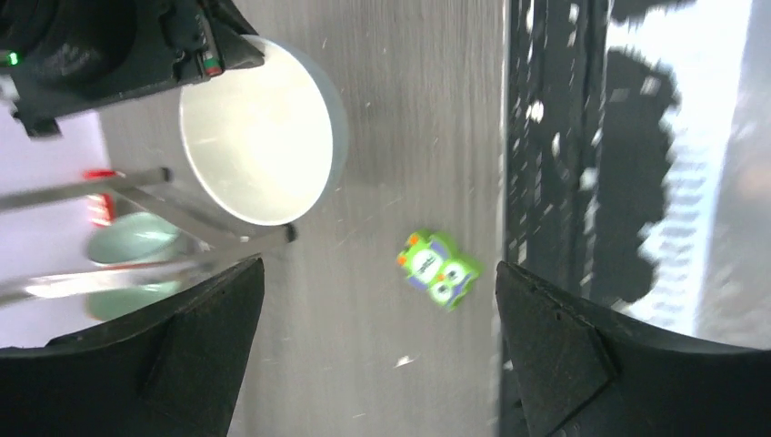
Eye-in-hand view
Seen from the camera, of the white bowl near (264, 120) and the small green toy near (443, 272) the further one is the small green toy.
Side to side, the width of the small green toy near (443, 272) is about 3 in.
